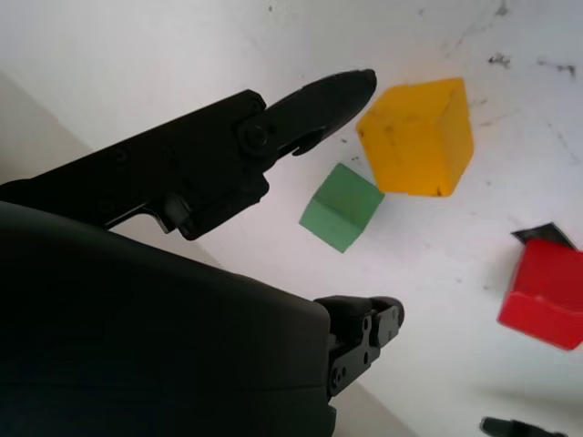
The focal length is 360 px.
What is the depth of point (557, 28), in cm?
16.1
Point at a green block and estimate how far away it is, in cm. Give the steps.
Pixel: (342, 208)
Edges: (320, 238), (363, 178)
Apparent span = sqrt((363 - 320)**2 + (238 - 178)**2) = 74 px
Actual span ~ 6.3 cm
Distance = focal length * actual span / apparent span = 360 * 6.3 / 74 = 30.6 cm
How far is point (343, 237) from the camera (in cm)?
29.8
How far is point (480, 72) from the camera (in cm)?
19.2
